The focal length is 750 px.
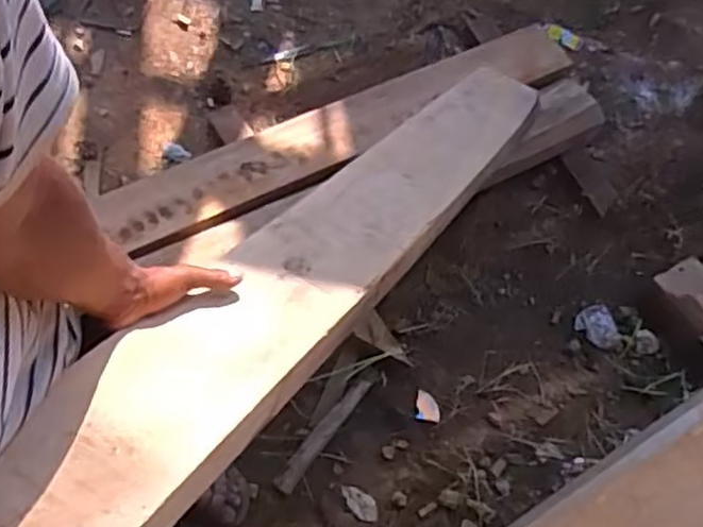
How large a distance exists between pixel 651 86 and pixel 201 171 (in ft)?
3.475

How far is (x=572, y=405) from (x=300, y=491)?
53.9 centimetres

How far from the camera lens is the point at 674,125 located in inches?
67.77

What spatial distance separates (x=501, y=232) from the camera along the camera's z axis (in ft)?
5.188

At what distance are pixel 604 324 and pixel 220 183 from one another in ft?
2.660

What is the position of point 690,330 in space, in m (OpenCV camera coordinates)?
(0.654, 0.131, 1.460)

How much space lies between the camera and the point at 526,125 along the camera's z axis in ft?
4.690

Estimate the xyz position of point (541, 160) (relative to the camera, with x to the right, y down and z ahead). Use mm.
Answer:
(411, -221, 1648)

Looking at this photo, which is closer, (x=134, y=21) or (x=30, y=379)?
(x=30, y=379)

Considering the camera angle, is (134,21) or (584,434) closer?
(584,434)

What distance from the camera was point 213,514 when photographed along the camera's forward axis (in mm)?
1235

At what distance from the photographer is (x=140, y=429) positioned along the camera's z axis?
23.97 inches

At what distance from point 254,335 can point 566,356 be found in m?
0.909

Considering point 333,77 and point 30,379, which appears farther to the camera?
point 333,77

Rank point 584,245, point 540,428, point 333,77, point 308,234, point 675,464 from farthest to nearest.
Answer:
point 333,77 → point 584,245 → point 540,428 → point 675,464 → point 308,234

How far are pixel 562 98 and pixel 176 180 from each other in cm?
83.2

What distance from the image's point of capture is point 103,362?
0.647 m

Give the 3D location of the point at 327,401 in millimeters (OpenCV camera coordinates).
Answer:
(-45, 251, 1361)

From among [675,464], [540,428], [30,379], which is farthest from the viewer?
[540,428]

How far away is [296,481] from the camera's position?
4.254 feet

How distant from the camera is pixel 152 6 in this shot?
1.803 meters

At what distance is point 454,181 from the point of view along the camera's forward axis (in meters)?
1.076

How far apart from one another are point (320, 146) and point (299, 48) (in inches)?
13.67
